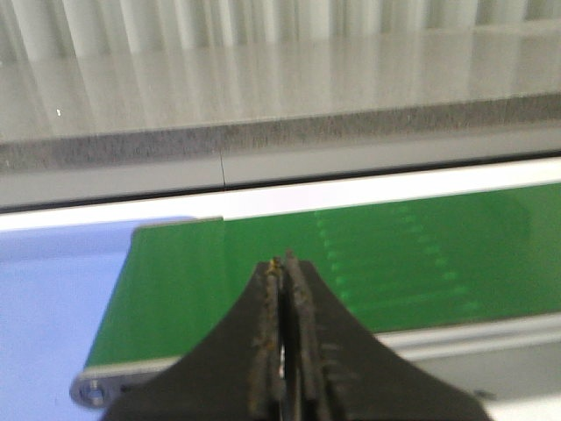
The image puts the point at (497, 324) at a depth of 0.255 m.
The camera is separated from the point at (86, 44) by 1.028 m.
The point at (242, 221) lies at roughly 0.364 m from the camera.
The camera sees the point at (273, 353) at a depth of 0.071 m.
